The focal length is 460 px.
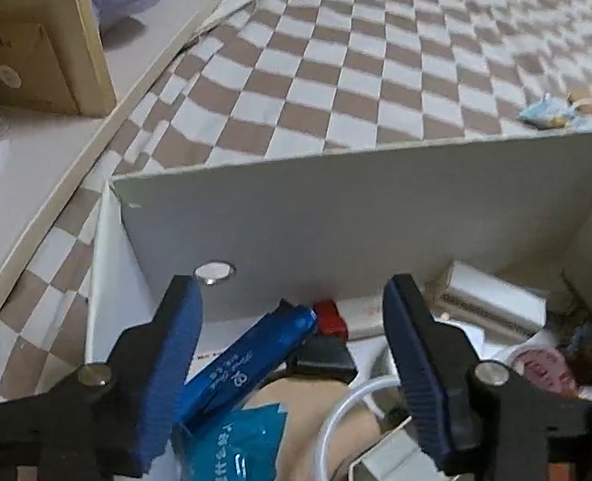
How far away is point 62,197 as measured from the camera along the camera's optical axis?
27.8 centimetres

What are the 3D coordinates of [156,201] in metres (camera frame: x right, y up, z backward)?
(-0.052, 0.014, -0.165)

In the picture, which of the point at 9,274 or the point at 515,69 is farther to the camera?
the point at 515,69

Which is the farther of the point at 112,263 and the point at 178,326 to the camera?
the point at 112,263

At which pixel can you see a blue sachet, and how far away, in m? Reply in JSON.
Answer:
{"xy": [237, 479], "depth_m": 0.165}

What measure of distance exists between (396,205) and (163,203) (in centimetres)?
9.8

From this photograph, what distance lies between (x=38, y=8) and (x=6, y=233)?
0.150m

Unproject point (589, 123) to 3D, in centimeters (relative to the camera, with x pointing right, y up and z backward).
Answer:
(29.9, 10.8, -38.3)

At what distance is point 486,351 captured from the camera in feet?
0.748

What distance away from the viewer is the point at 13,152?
11.35 inches

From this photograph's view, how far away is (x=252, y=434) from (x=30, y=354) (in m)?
0.140

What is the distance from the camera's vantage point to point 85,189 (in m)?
0.297

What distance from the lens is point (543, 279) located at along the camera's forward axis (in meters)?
0.264

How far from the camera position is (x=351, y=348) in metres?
0.236

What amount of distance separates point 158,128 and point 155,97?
43 mm

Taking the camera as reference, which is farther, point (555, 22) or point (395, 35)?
point (555, 22)

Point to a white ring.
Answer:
(360, 463)

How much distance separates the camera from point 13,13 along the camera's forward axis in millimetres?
241

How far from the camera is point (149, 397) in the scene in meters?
0.080

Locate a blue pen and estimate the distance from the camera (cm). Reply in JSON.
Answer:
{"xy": [245, 357], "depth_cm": 20.5}
